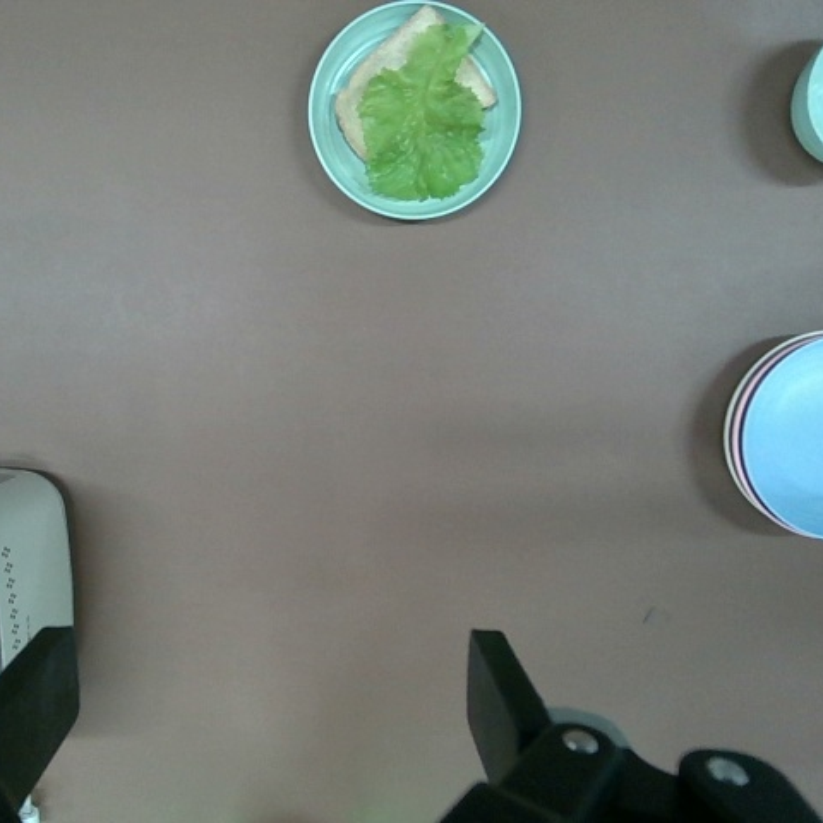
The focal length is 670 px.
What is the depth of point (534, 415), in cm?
67.3
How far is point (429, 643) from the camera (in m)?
0.699
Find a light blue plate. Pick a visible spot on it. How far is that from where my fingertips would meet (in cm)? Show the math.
Where the fingertips would meet: pixel (272, 670), depth: about 16.4 cm
Light blue plate: pixel (801, 412), depth: about 65.9 cm
Forward = object depth - fingertip depth = 65.9 - 16.4 = 49.5 cm
Right of the fingertips: about 49.8 cm
Down from the fingertips: about -6.9 cm
Straight-line distance = sqrt(forward^2 + right^2 + down^2) = sqrt(49.5^2 + 49.8^2 + (-6.9)^2) = 70.6 cm
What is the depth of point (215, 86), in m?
0.640
